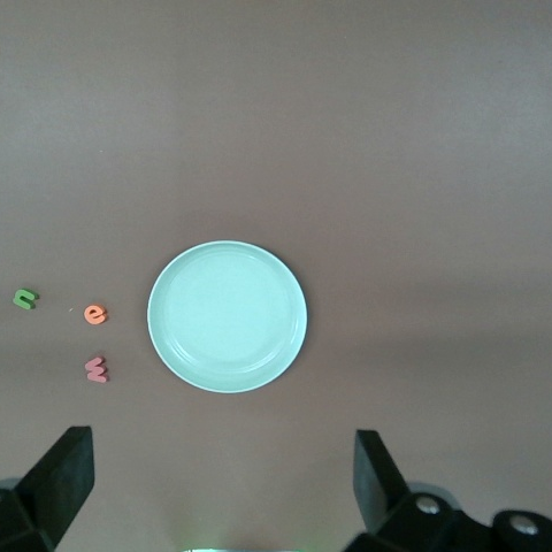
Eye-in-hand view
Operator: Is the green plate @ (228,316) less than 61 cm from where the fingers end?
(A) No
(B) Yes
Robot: B
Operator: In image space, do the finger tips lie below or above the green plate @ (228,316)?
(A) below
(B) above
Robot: A
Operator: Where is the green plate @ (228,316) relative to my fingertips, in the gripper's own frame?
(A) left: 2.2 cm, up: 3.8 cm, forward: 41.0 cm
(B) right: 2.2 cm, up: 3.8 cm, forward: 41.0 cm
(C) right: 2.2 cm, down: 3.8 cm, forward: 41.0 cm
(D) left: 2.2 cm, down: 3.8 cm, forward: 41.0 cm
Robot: D
